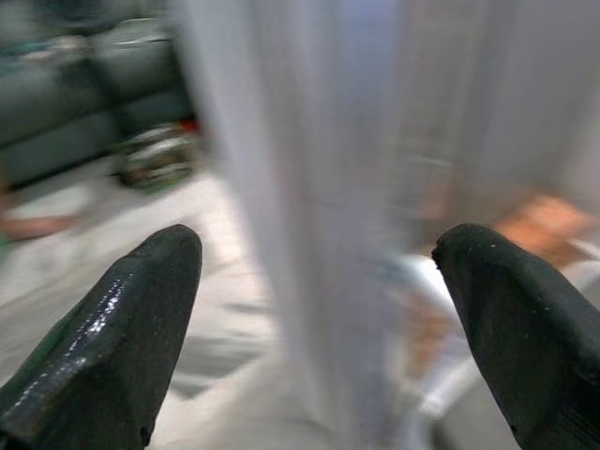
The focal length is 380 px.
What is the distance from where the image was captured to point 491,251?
0.08 meters

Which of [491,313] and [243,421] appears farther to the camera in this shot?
[243,421]

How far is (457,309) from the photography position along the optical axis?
93mm

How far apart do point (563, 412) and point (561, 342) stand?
0.038 ft

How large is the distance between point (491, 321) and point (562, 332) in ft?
0.06

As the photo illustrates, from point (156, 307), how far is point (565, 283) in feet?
0.25

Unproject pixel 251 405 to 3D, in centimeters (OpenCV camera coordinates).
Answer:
(-10.9, 43.5, 87.9)

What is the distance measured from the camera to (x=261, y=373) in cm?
93.2

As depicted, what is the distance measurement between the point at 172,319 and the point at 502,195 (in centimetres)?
86.9

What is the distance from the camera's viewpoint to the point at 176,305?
0.09 metres

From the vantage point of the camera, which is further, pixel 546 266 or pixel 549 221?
pixel 549 221

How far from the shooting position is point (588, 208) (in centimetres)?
90.3

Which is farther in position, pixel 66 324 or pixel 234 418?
pixel 234 418

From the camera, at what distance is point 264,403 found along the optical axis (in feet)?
2.87

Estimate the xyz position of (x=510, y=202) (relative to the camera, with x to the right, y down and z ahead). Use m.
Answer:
(0.475, -0.041, 0.833)

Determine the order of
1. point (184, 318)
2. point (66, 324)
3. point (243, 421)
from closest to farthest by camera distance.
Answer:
point (66, 324)
point (184, 318)
point (243, 421)

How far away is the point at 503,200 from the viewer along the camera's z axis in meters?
0.82

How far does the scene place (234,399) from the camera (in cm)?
89.4

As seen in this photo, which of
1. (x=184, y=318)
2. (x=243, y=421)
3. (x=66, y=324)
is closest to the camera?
(x=66, y=324)

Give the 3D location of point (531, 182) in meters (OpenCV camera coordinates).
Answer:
(0.526, -0.086, 0.839)

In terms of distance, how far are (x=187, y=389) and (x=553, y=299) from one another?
39.90 inches

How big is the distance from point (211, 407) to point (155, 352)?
935 millimetres

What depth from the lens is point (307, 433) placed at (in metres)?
0.82
